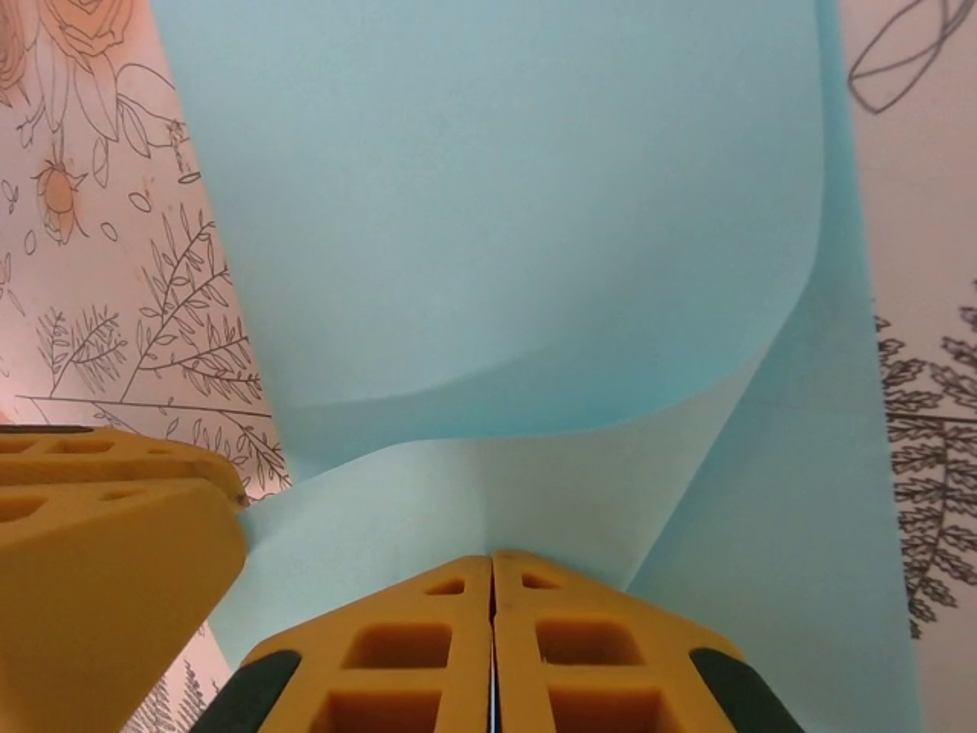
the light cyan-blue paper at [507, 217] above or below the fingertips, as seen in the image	above
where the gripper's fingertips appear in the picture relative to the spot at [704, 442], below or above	below
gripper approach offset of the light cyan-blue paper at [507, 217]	0.5 inches
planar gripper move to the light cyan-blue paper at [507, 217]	0.1 inches to the right, 2.1 inches up
